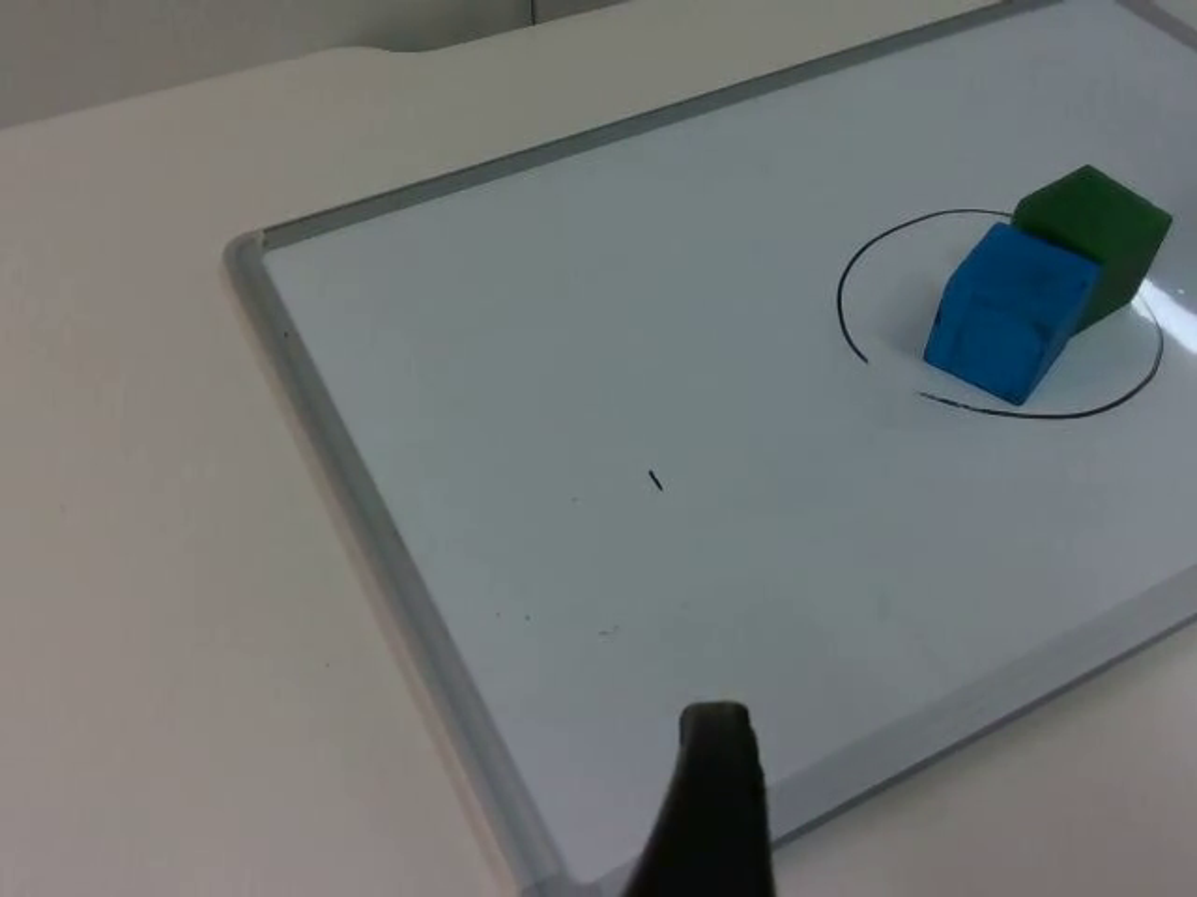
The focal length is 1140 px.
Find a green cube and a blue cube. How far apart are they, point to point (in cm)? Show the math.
Green cube: at (1081, 213), depth: about 51.3 cm
Blue cube: at (1012, 307), depth: about 48.1 cm
Difference in the image plane: about 6.2 cm
Depth difference = 51.3 - 48.1 = 3.2 cm
Straight-line distance = sqrt(difference in the image plane^2 + depth difference^2) = sqrt(6.2^2 + 3.2^2) = 7.0 cm
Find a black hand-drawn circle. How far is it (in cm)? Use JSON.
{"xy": [846, 331], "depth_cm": 54.3}
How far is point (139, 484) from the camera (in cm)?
49.0
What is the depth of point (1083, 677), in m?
0.427
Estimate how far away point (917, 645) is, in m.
0.435
